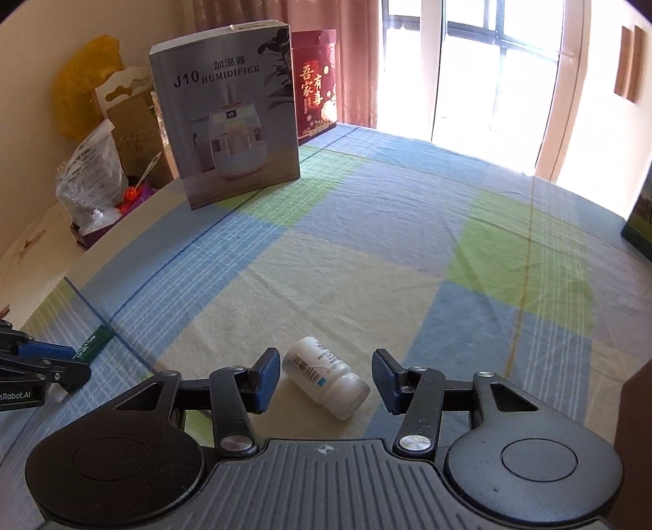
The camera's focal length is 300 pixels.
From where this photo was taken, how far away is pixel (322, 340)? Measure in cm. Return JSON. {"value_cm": 19.6}
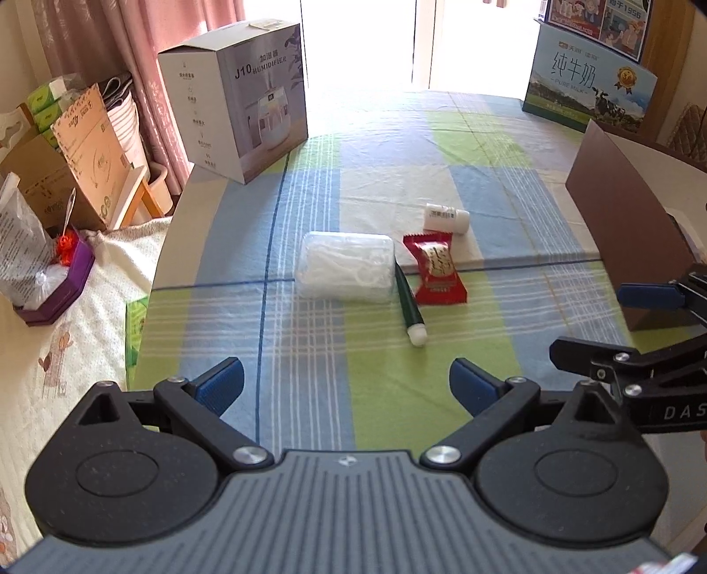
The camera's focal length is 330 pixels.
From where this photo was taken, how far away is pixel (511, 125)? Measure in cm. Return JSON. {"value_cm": 49.1}
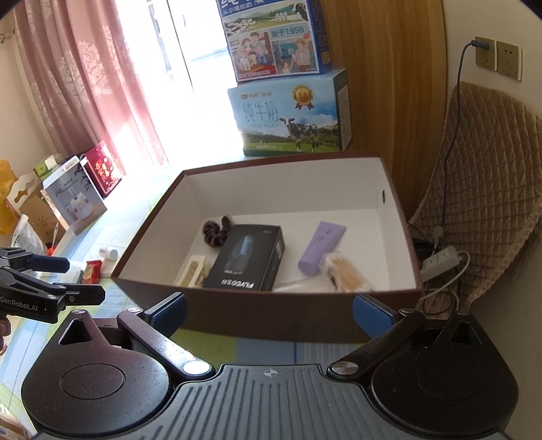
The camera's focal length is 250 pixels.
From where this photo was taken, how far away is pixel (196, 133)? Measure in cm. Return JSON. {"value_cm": 167.0}
